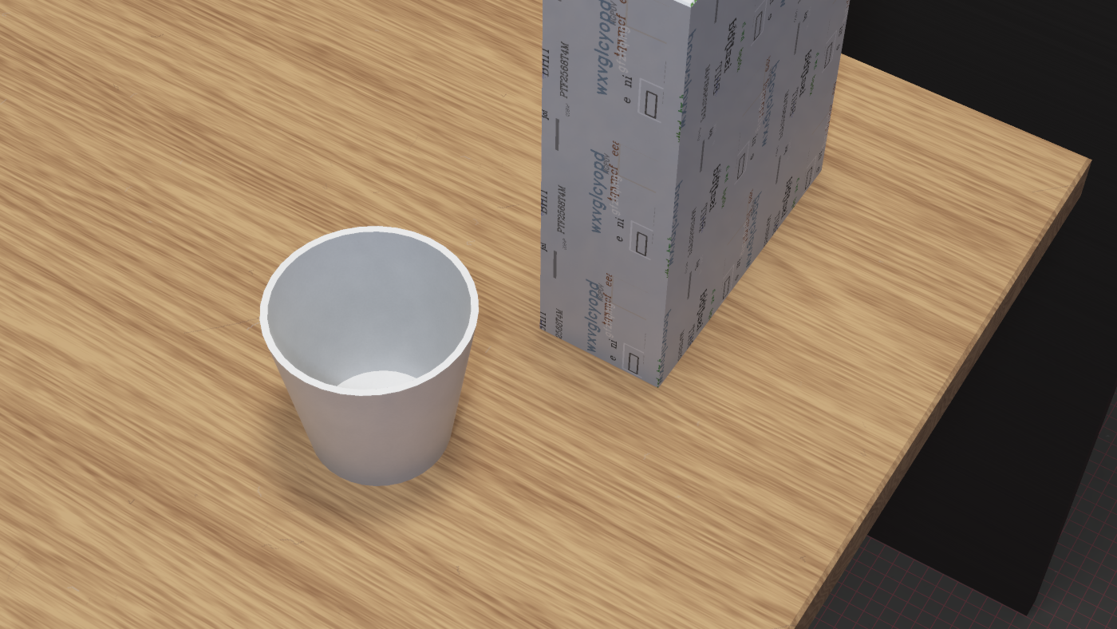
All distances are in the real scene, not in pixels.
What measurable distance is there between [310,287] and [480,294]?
105mm

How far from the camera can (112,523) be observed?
837 millimetres

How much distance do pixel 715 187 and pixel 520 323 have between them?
12.7 centimetres

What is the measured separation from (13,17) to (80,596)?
1.153 feet

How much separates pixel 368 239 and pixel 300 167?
0.473ft

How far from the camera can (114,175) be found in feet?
3.15

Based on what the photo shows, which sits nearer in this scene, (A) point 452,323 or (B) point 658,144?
(B) point 658,144

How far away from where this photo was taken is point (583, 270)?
0.85m

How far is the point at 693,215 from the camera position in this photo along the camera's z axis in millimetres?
818

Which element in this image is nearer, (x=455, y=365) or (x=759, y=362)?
(x=455, y=365)

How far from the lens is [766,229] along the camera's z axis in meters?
0.93

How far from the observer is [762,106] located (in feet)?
2.74

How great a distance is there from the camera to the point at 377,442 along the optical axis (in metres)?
0.81

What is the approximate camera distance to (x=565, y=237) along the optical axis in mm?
845

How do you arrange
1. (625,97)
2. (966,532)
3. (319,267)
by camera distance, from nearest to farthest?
(625,97), (319,267), (966,532)

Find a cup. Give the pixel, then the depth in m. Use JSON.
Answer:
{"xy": [369, 340], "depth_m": 0.871}

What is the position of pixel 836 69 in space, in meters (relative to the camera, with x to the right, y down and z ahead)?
(0.126, -0.111, 0.911)

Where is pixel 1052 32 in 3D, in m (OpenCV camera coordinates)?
(0.334, -0.190, 1.357)
